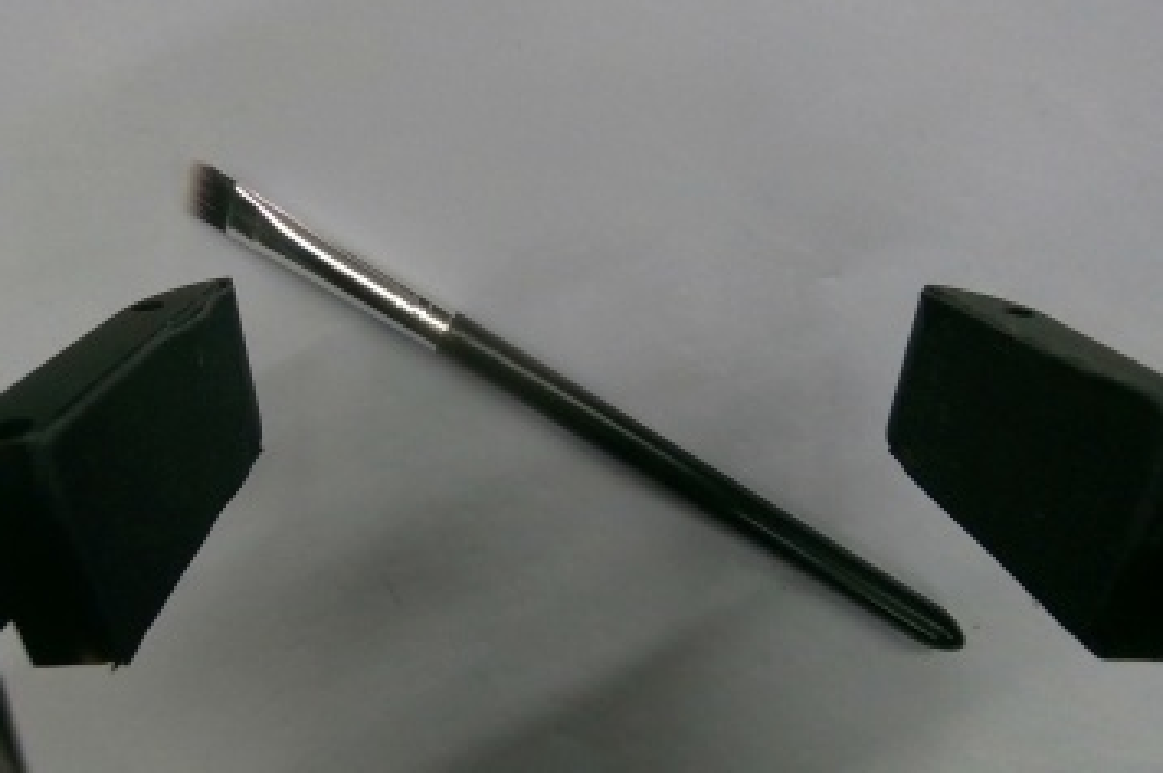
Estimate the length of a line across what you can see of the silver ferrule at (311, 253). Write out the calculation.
Physical size: about 4.0 cm
Edge pixels: (231, 209), (446, 328)
Apparent size = sqrt((446 - 231)^2 + (328 - 209)^2) = 246 px
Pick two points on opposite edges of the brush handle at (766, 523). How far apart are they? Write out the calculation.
Physical size: about 10.4 cm
Edge pixels: (449, 332), (962, 641)
Apparent size = sqrt((962 - 449)^2 + (641 - 332)^2) = 599 px
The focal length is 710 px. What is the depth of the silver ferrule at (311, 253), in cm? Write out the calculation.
Depth = focal length * physical size / apparent size = 710 * 4.0 / 246 = 11.5 cm
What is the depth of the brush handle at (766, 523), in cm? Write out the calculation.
Depth = focal length * physical size / apparent size = 710 * 10.4 / 599 = 12.3 cm
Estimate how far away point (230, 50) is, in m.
0.12
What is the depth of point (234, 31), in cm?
11.6
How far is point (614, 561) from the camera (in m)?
0.12
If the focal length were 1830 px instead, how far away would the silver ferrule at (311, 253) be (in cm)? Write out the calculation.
Depth = focal length * physical size / apparent size = 1830 * 4.0 / 246 = 29.8 cm
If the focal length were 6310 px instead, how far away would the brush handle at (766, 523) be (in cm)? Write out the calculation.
Depth = focal length * physical size / apparent size = 6310 * 10.4 / 599 = 109.6 cm
